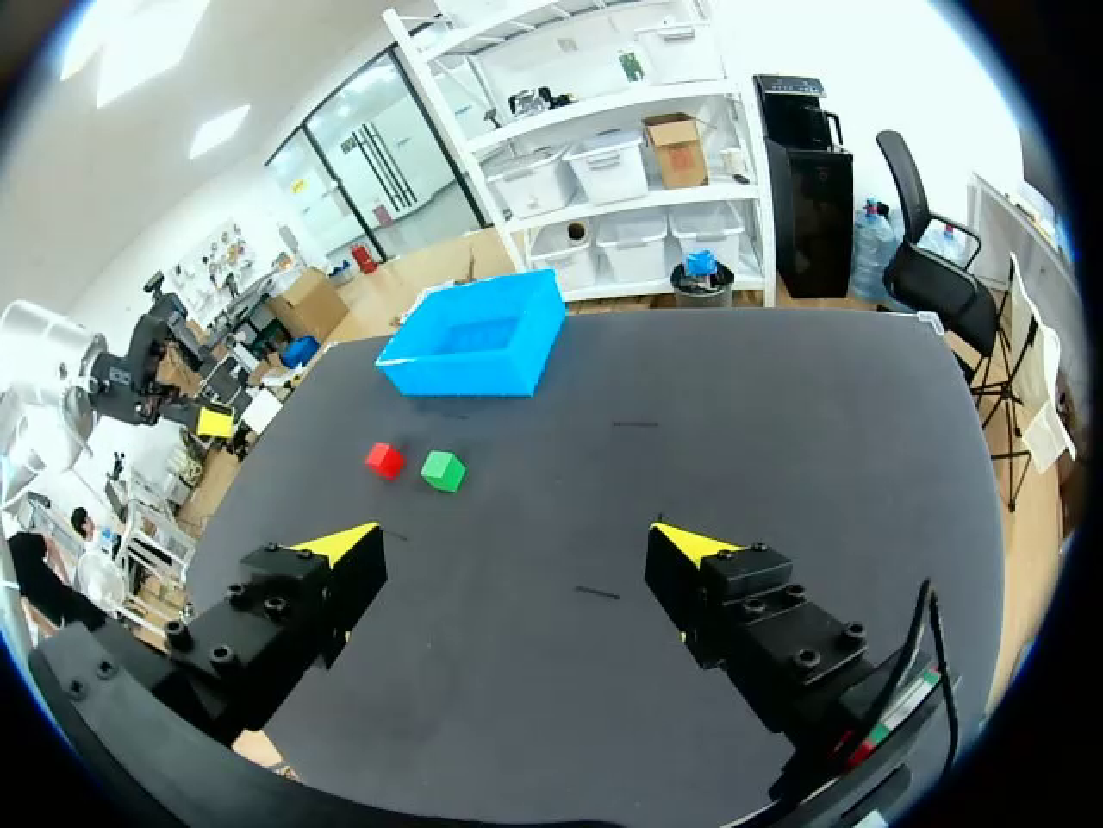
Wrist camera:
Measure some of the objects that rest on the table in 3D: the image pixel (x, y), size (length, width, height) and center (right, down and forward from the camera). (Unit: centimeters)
green cube: [443, 471]; [3.3, 3.2, 2.7]; [-11.0, 6.3, 36.1] cm

